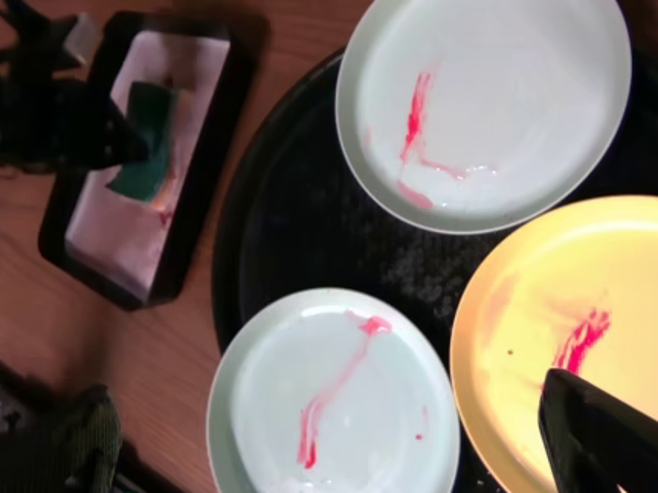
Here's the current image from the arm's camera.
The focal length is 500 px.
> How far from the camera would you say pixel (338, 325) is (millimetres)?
Approximately 368 millimetres
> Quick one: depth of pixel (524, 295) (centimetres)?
Approximately 30.7 centimetres
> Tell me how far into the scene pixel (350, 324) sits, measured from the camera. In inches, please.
Approximately 14.3 inches
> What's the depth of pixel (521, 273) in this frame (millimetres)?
Approximately 308 millimetres
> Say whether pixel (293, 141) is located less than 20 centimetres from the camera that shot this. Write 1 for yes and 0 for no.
0
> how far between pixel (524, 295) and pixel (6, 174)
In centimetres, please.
Approximately 63.9 centimetres
